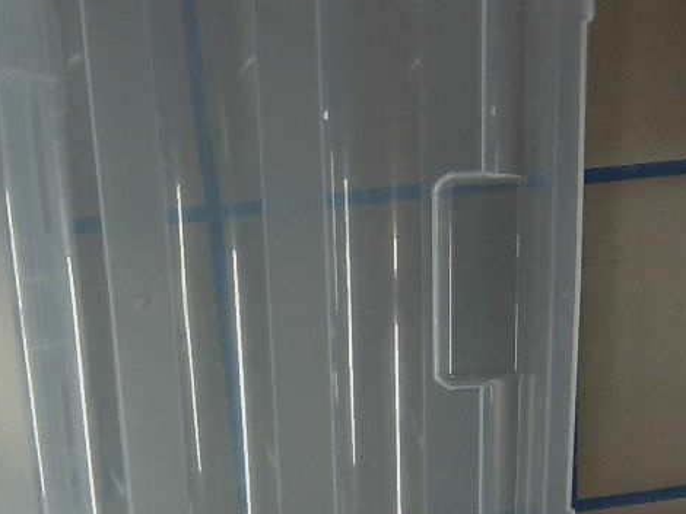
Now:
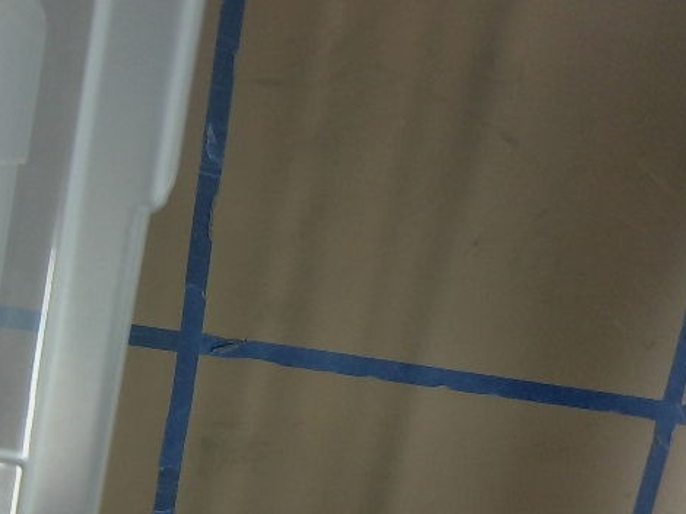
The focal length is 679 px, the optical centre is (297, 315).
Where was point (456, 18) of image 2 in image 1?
out of view
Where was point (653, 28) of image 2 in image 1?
out of view
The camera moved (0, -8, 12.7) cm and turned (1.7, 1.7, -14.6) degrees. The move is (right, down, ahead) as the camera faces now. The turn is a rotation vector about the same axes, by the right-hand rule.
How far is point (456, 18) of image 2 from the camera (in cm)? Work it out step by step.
Same point in image 1: out of view, so can't triangulate
Estimated depth ≈ 29.6 cm
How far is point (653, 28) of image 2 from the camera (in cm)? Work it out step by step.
Same point in image 1: out of view, so can't triangulate
Estimated depth ≈ 30.3 cm
